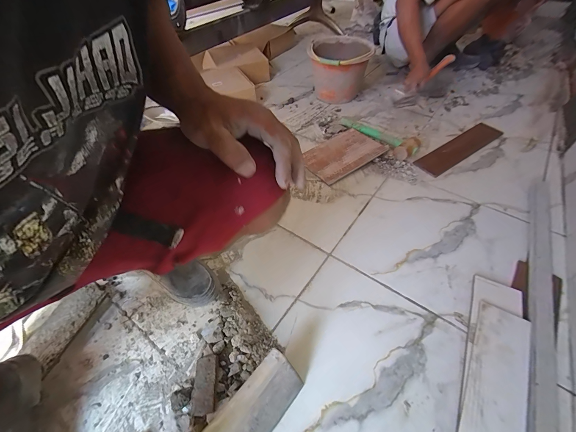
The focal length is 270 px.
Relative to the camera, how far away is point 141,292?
64.4 centimetres

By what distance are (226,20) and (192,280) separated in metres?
1.131

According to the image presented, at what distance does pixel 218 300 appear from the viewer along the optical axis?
61.5cm

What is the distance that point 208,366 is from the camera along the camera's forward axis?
20.16 inches

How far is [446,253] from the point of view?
2.222ft

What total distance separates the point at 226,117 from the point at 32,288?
23.9cm

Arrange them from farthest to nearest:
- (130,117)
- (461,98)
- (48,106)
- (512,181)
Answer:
(461,98) → (512,181) → (130,117) → (48,106)

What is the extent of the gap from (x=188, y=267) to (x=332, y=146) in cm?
69.5

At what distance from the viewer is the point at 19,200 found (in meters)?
0.163

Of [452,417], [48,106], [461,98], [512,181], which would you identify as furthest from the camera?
[461,98]

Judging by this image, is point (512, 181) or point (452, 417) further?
point (512, 181)

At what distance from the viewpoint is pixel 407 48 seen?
1105mm

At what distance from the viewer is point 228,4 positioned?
135.4 cm

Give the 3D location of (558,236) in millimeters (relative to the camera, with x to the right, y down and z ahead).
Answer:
(706, 54, 699)

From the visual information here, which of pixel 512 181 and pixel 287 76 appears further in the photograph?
pixel 287 76

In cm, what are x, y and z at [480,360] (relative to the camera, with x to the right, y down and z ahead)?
(35.8, 27.0, 49.8)

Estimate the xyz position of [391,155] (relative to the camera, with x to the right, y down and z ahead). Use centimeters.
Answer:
(37.7, -22.1, 97.2)

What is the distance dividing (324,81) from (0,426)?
4.513ft

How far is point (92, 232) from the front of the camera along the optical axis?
26.9 centimetres

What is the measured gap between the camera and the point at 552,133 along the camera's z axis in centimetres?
106.0

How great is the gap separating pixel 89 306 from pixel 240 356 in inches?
14.42

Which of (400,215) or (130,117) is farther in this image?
(400,215)

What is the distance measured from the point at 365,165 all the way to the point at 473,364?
0.644m
